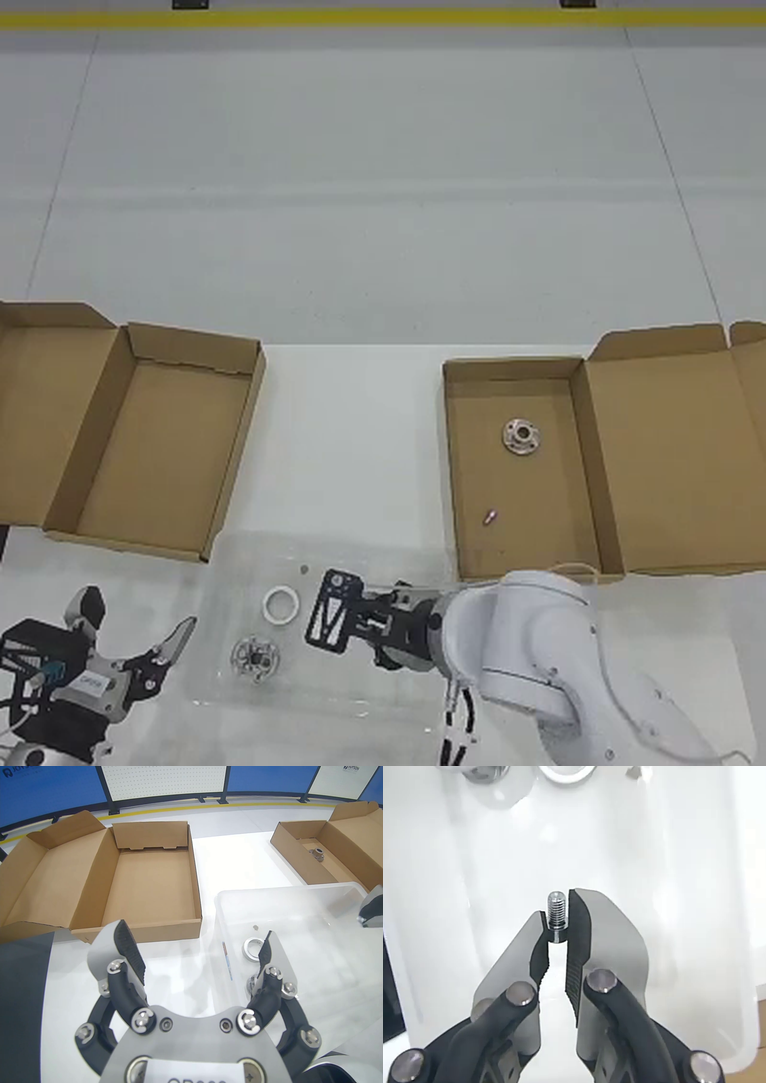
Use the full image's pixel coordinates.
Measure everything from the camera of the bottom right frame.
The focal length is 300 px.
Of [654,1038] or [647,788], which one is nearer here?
[654,1038]

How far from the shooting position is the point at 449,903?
25.0cm

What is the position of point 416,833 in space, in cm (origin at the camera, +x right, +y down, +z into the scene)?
(-12.9, -7.3, 23.0)

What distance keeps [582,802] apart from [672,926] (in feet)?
0.406

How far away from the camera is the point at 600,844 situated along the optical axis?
235 mm

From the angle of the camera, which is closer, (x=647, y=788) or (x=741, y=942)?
(x=741, y=942)

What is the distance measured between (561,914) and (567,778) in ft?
0.467

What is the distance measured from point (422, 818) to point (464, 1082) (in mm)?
228

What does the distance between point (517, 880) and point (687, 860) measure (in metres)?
0.135

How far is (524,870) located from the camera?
243 millimetres

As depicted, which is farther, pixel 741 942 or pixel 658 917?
pixel 658 917

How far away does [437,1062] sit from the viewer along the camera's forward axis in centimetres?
7.5

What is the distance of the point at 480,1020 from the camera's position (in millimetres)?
79

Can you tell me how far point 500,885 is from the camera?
0.807 ft

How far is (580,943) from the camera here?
106 millimetres

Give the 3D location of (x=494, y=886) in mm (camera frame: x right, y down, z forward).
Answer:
(-68, -31, 246)

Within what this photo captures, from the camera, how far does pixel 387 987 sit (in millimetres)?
572
